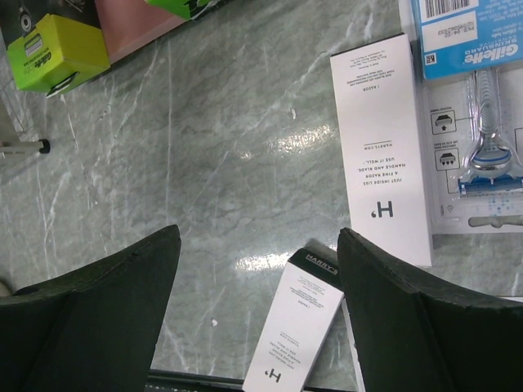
[request] Should a rope on the blue-carded blister pack be pulled leftwards to centre it in the frame?
[reply] Yes.
[request] If a perception system reported the blue-carded blister pack's side relative to the gripper in the camera view without error, which side would it report, left or right?
[reply] Right.
